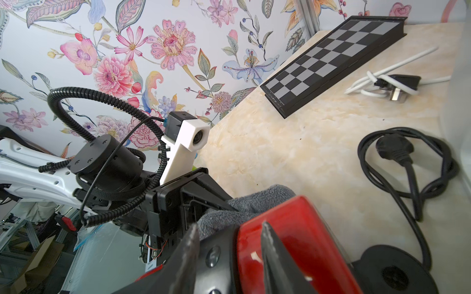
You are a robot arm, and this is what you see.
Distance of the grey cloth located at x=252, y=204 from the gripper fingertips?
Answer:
3.2 in
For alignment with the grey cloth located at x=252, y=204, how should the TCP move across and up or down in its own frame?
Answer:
right 0.9 in; down 1.8 in
